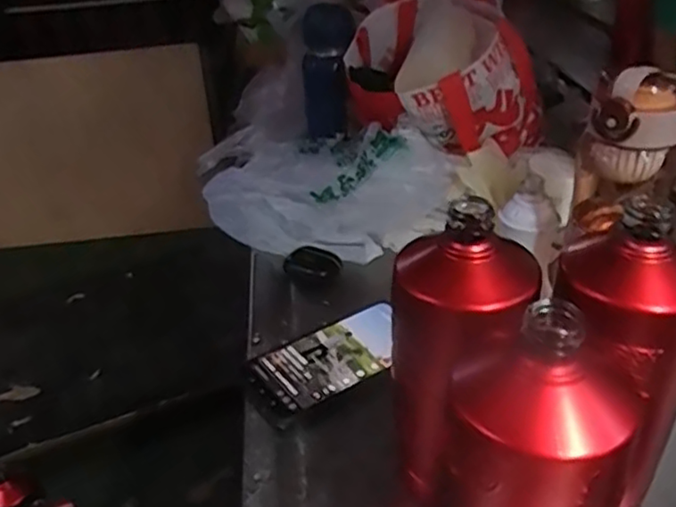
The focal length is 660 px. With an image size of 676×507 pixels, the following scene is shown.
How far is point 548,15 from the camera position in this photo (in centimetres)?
172.0

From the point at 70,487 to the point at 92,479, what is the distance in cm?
4.4

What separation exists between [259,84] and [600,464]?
1.07 meters

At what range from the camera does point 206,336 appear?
175.4 cm

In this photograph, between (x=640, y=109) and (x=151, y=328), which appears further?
(x=151, y=328)

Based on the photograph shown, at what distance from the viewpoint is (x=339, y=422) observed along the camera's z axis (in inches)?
20.42

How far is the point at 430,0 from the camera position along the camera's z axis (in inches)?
38.09

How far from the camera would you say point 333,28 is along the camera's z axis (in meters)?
0.92

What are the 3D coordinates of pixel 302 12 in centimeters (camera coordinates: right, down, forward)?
(-5.3, -35.9, 98.2)

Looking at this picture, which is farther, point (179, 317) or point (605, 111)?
point (179, 317)

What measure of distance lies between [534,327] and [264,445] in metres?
0.29

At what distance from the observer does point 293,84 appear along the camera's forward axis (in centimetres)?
97.3

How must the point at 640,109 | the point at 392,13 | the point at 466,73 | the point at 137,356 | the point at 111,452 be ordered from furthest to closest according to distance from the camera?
the point at 137,356 > the point at 111,452 > the point at 392,13 > the point at 466,73 > the point at 640,109

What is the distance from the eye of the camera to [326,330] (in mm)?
609

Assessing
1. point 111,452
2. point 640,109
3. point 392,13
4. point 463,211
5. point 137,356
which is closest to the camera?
point 463,211

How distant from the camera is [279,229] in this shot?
0.80 m

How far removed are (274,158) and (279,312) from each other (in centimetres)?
31.5

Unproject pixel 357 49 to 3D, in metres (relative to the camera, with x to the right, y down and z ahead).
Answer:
(0.027, -0.284, 0.917)

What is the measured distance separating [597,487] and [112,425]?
1315 mm

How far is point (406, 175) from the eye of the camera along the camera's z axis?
763 mm

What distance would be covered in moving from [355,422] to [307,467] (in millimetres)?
54

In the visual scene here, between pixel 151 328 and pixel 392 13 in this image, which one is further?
pixel 151 328

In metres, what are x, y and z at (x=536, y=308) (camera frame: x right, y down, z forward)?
(0.085, 0.023, 0.280)
